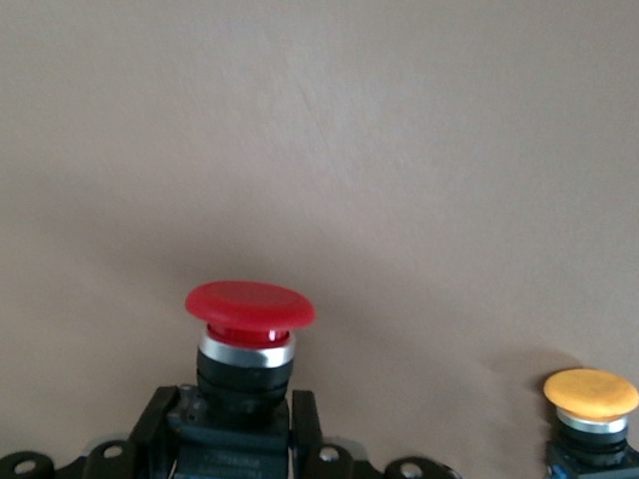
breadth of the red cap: 3.7 centimetres.
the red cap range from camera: 13.5 centimetres.
